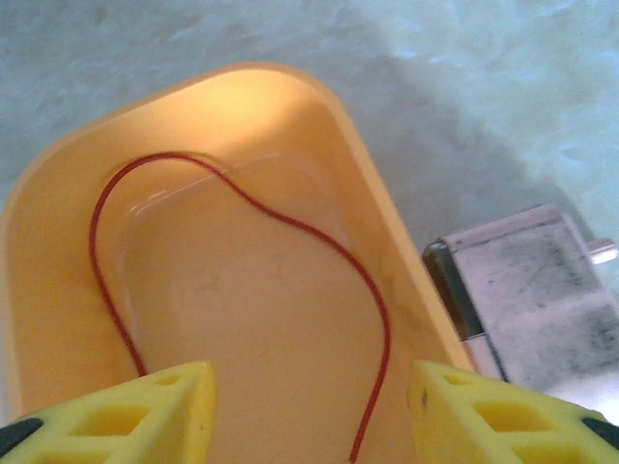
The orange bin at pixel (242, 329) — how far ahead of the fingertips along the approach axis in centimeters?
9.1 centimeters
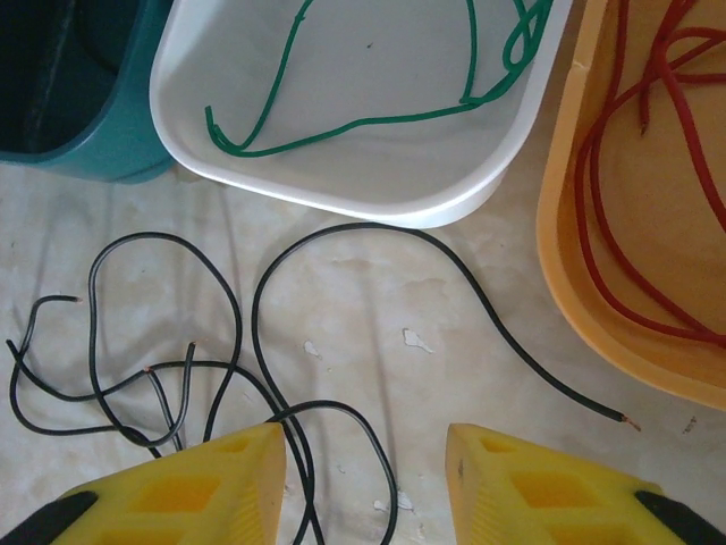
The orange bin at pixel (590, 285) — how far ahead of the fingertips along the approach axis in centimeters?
9.2 centimeters
